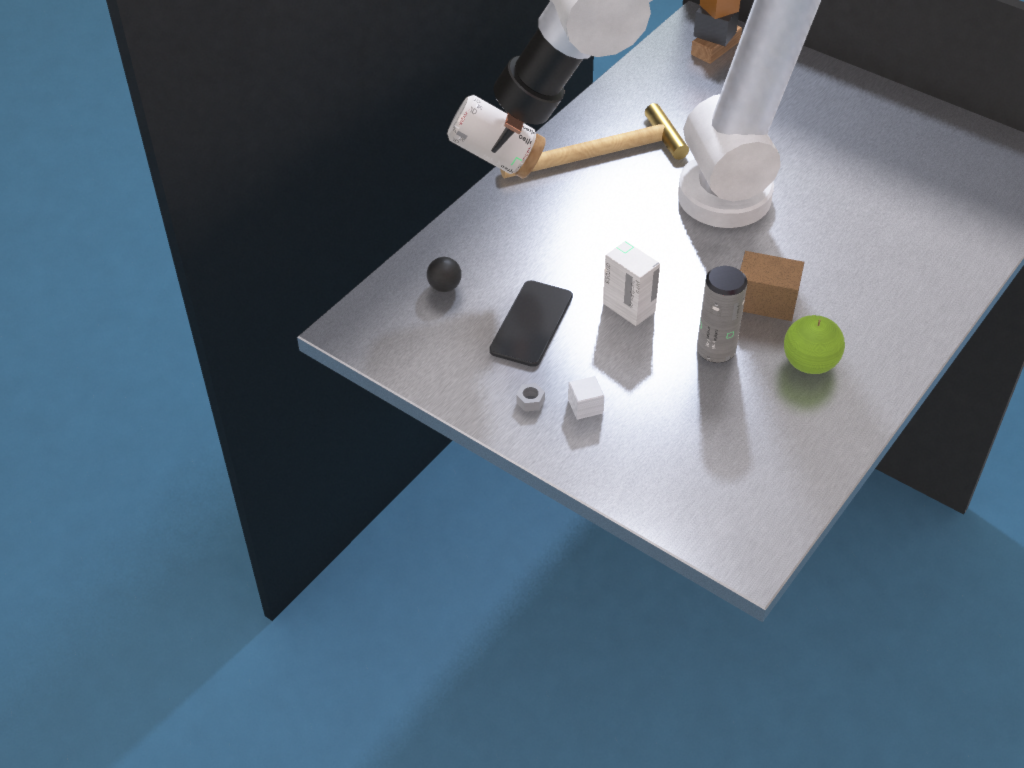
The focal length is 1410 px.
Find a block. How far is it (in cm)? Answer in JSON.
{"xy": [586, 397], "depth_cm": 177.7}
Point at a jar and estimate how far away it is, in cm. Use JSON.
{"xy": [485, 132], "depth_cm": 185.2}
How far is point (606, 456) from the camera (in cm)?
176.0
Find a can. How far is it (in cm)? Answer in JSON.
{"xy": [721, 313], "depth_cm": 179.0}
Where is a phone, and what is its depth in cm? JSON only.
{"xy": [531, 323], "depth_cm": 190.3}
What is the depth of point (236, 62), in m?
1.86
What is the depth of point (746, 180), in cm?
198.6
